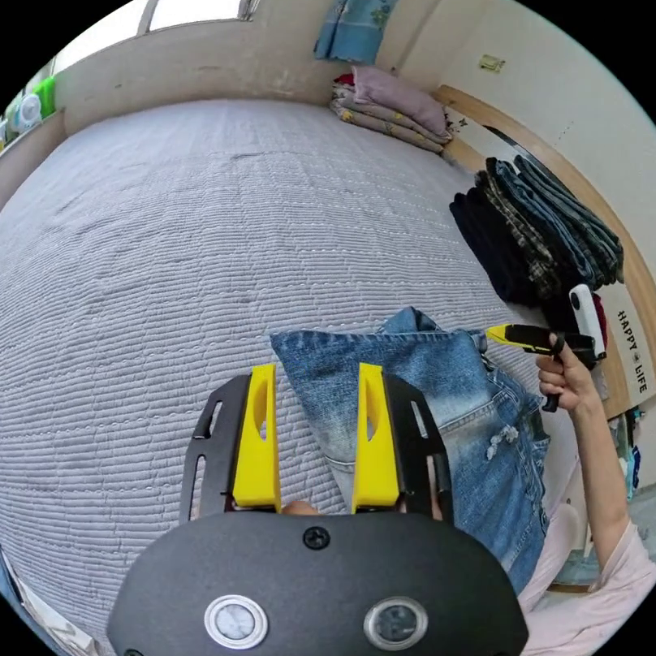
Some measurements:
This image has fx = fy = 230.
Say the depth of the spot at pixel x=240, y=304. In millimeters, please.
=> Roughly 266 millimeters
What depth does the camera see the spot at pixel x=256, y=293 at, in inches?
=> Roughly 11.1 inches
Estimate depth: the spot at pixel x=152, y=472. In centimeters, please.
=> Roughly 14.5 centimeters
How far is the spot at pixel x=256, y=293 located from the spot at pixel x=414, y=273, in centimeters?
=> Roughly 28.8 centimeters
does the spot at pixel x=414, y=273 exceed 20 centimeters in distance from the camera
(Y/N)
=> Y
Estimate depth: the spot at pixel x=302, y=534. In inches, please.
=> Roughly 1.6 inches
